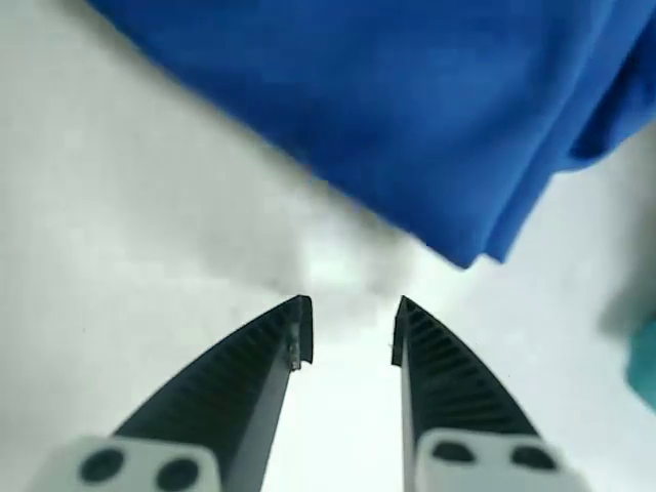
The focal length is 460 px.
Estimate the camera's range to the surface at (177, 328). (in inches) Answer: ~5.3 inches
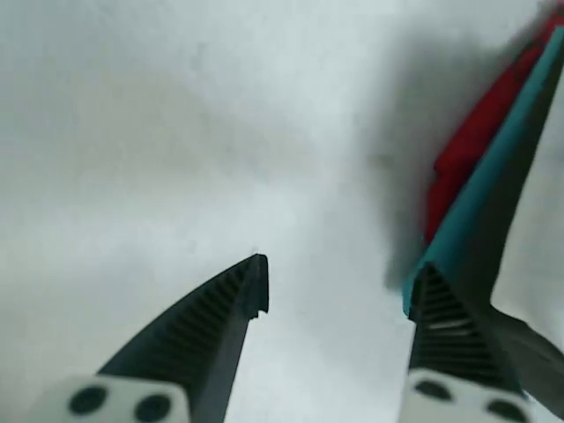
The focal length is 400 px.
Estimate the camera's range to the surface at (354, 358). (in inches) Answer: ~7.4 inches
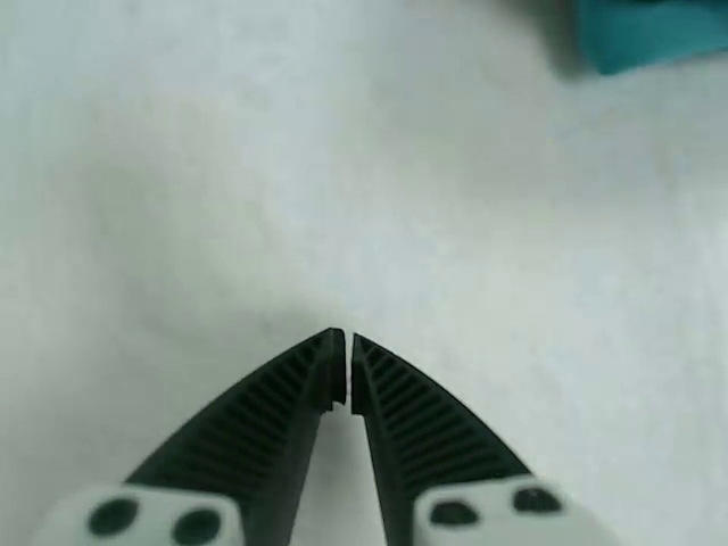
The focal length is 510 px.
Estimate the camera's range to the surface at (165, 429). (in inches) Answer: ~5.7 inches
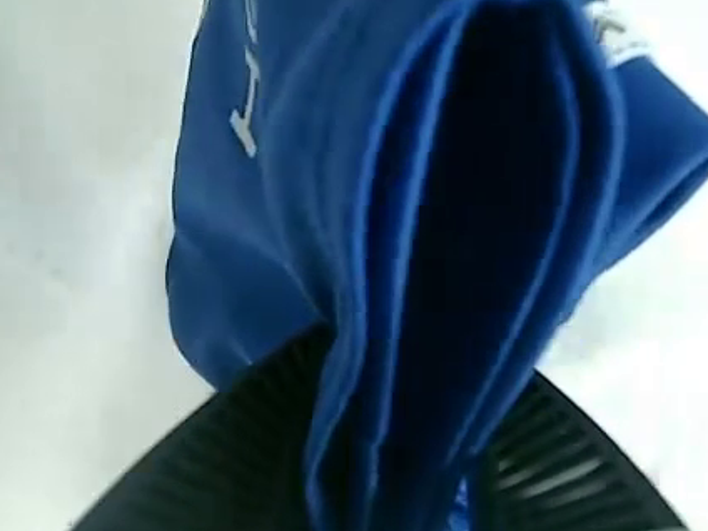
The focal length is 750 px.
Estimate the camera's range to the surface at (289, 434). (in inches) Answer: ~4.1 inches
